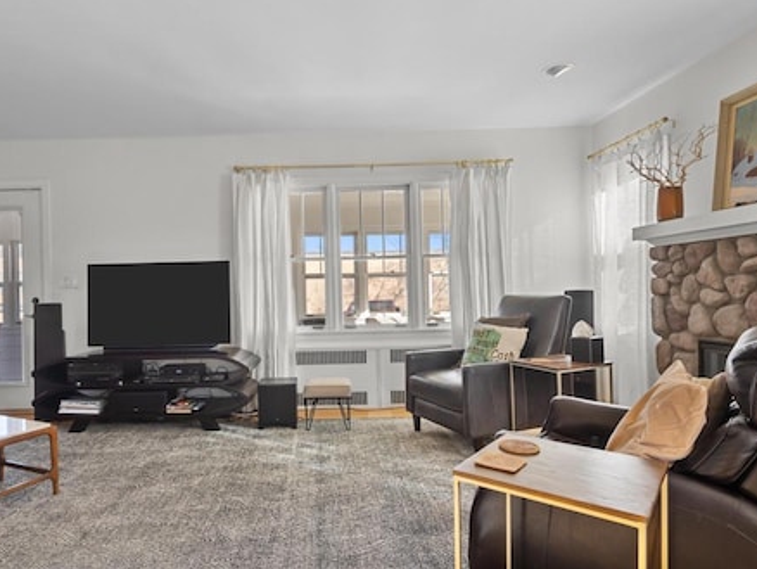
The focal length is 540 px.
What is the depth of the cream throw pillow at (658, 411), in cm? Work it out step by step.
Edge pixels: (679, 360), (621, 452)
Real size ≈ 29.8 cm
Size in pixels = √((679 - 621)² + (452 - 360)²) = 109 px
Distance = focal length × real size / size in pixels = 540 × 29.8 / 109 = 147.6 cm
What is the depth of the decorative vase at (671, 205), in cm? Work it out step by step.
Edge pixels: (670, 185), (670, 220)
Real size ≈ 21.7 cm
Size in pixels = 220 - 185 = 35 px
Distance = focal length × real size / size in pixels = 540 × 21.7 / 35 = 334.8 cm
